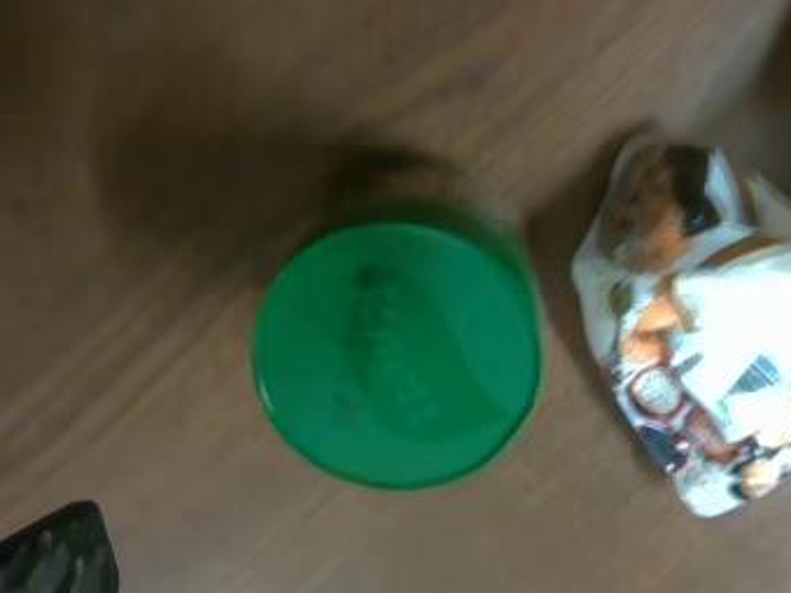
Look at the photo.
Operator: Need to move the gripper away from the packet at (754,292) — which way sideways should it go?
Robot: Left.
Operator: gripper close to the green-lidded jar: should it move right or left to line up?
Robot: Left.
